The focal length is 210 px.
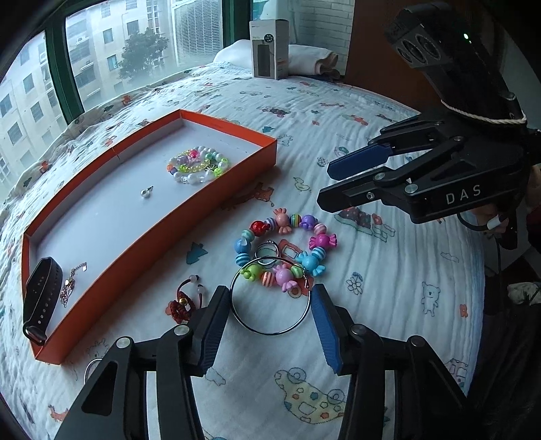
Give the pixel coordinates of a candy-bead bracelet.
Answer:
[317,240]

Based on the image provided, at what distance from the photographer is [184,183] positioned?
7.61 inches

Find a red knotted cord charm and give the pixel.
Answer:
(181,304)

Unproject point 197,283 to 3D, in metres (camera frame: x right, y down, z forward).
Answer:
(-0.051, 0.034, 0.137)

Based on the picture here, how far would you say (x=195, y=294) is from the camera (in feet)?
0.431

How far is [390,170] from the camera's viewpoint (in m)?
0.104

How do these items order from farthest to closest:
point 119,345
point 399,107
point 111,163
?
point 399,107, point 111,163, point 119,345

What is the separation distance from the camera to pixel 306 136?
9.79 inches

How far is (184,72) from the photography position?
0.468m

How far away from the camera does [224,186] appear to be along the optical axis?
0.164m

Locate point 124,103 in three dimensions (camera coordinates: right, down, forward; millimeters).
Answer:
(-390, -353, 366)

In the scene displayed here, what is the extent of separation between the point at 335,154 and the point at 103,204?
0.279 meters

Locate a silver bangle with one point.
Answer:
(271, 329)

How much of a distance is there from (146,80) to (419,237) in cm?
74.6

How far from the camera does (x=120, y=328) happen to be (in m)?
0.112

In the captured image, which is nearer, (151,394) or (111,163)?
(151,394)

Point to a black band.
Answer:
(42, 301)

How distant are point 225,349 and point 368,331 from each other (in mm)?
84

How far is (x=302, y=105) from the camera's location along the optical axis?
0.317 meters

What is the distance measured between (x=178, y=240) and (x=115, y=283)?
6.3 cm

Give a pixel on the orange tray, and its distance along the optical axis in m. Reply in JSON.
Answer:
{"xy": [216, 199], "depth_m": 0.166}

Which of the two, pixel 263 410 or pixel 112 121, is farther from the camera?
pixel 112 121

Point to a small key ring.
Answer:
(267, 250)
